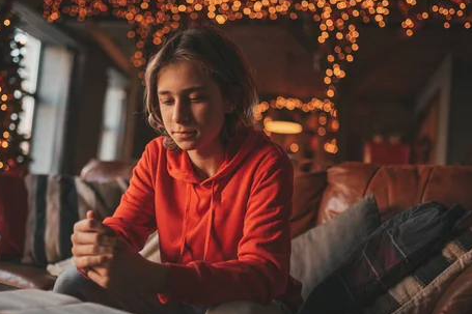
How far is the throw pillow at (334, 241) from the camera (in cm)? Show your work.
Endpoints: (291, 276), (374, 197)
Actual size ≈ 36.4 cm
Size in pixels = sqrt((374 - 291)^2 + (276 - 197)^2) = 115 px
Focal length ≈ 630 px
Distance from the camera = focal length * actual size / size in pixels = 630 * 36.4 / 115 = 199.4 cm
